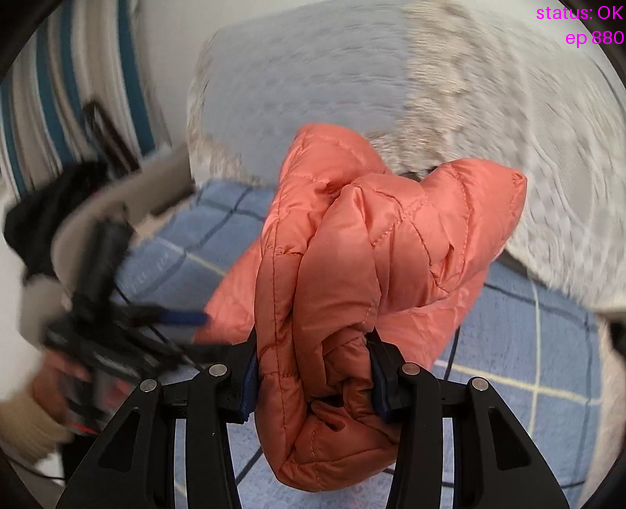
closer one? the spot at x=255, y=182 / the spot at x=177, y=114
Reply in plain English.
Comparing the spot at x=255, y=182 with the spot at x=177, y=114, the nearer to the camera is the spot at x=255, y=182.
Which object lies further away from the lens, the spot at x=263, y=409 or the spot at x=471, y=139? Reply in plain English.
For the spot at x=263, y=409 versus the spot at x=471, y=139, the deeper object is the spot at x=471, y=139.
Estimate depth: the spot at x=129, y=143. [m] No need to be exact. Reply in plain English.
The spot at x=129, y=143 is at a depth of 0.96 metres.
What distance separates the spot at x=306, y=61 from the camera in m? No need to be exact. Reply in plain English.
The camera depth at the spot at x=306, y=61 is 0.37 metres.
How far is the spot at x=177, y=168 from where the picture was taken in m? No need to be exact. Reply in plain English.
The spot at x=177, y=168 sits 0.66 metres from the camera.
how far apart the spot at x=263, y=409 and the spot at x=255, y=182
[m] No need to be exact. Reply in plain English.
The distance separating the spot at x=263, y=409 and the spot at x=255, y=182 is roughly 0.56 metres.
